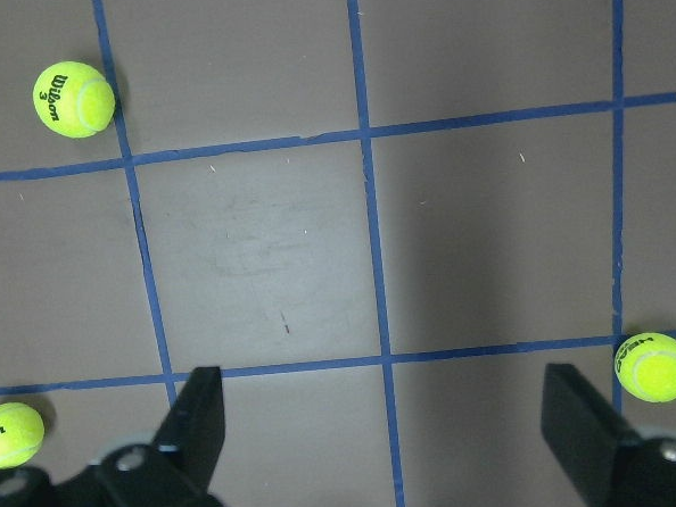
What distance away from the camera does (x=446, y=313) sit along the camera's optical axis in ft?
1.801

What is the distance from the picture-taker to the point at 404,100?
0.502 meters

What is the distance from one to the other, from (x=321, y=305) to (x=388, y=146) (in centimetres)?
17.6

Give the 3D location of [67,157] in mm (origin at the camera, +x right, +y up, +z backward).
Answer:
(-269, 96, -530)

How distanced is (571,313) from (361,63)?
1.072 feet

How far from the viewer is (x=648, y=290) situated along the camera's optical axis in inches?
20.94

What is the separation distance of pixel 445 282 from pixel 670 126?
257 mm

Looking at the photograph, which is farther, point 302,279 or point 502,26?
point 302,279

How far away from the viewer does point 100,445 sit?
0.606 metres

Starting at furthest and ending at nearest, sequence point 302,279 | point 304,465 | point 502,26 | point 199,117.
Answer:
point 304,465
point 302,279
point 199,117
point 502,26

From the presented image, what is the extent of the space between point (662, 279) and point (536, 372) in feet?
0.512

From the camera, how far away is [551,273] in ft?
1.749

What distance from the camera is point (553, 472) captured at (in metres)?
0.583

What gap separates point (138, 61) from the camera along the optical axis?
506 millimetres

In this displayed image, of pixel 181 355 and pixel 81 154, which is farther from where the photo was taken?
pixel 181 355

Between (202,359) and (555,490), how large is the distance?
0.414 meters

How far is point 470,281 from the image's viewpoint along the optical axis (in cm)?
54.0

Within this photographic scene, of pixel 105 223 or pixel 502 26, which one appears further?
pixel 105 223

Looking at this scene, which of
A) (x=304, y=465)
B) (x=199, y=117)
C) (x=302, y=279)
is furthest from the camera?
(x=304, y=465)

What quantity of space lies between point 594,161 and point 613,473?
18.17 inches

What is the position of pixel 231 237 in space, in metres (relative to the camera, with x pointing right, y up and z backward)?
(-0.108, 0.017, -0.542)

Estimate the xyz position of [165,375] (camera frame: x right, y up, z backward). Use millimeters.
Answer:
(-187, -133, -581)

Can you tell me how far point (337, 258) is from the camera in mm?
541
